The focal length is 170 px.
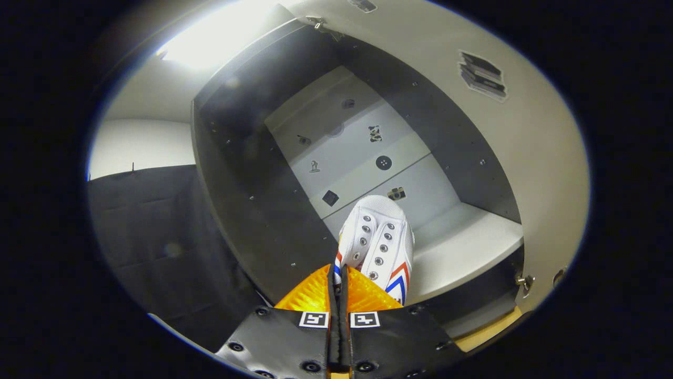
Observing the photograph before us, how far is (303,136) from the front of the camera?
18.52 inches

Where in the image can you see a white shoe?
[379, 243]

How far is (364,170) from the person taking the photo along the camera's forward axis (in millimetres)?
425

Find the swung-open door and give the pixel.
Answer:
(536, 157)

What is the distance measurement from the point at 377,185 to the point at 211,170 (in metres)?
0.37

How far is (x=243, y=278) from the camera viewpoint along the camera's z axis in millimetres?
708

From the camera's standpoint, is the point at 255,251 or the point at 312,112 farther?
the point at 312,112

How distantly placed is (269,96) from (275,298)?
1.844ft

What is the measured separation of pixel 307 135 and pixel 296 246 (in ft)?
1.14

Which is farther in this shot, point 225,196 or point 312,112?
point 312,112

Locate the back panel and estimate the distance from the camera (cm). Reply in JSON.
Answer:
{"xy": [363, 153], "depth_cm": 42.2}

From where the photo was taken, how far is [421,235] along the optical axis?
35.4cm

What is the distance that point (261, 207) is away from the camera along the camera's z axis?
0.994ft

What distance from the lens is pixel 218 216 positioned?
21.0 cm

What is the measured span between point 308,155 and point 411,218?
339mm

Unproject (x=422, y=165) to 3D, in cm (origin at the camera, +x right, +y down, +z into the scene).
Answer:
(19.7, -8.5, 37.8)

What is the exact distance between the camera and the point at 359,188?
0.43 metres

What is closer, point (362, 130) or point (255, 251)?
point (255, 251)

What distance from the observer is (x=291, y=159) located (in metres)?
0.49

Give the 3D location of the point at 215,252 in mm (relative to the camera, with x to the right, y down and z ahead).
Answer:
(-669, 345, 693)

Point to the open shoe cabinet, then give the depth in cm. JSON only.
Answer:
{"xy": [253, 200], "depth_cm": 29.7}
